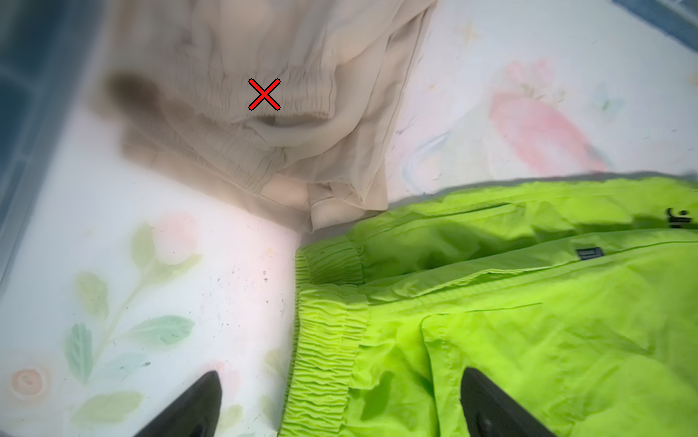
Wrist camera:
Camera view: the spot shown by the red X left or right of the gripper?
Left
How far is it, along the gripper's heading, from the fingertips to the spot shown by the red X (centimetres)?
15.2 cm
